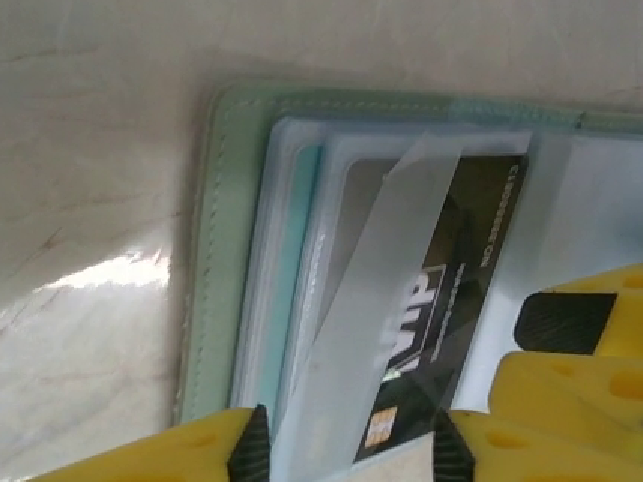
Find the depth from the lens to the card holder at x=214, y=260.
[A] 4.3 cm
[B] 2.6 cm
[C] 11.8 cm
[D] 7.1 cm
C
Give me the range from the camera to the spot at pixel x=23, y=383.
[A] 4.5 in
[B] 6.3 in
A
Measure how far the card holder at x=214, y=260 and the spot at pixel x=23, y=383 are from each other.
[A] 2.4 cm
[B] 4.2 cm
B
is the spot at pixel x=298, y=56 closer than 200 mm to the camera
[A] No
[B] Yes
B
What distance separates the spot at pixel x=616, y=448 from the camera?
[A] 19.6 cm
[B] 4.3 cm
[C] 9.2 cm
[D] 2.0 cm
C
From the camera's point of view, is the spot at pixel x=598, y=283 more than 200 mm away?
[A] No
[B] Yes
A
